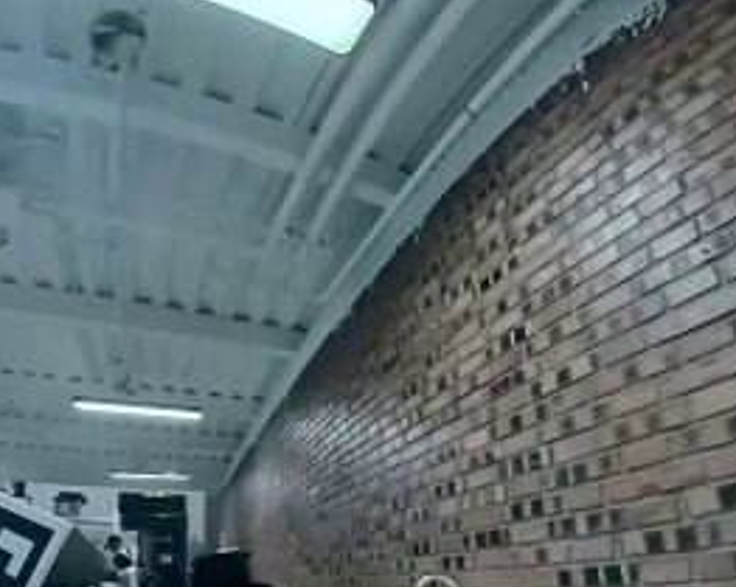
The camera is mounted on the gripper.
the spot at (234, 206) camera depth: 244.1 cm
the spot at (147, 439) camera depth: 454.8 cm
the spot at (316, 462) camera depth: 242.9 cm
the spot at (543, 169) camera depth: 123.5 cm
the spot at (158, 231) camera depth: 229.0 cm
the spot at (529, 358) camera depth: 105.0 cm
